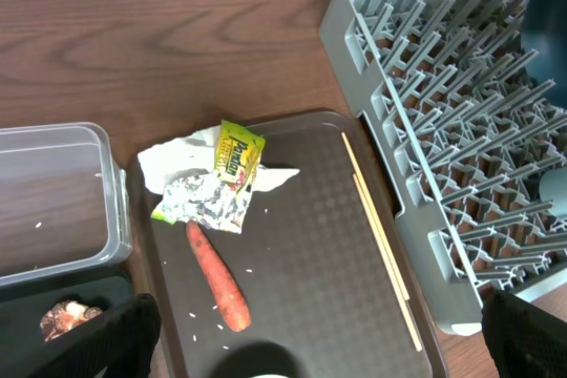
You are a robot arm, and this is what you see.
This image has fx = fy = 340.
Relative to the jaws, the side-to-side position of the carrot near 231,302 is 9.6 centimeters to the left.
The carrot near 231,302 lies ahead of the gripper tips, along the gripper axis, by 20.3 centimeters.
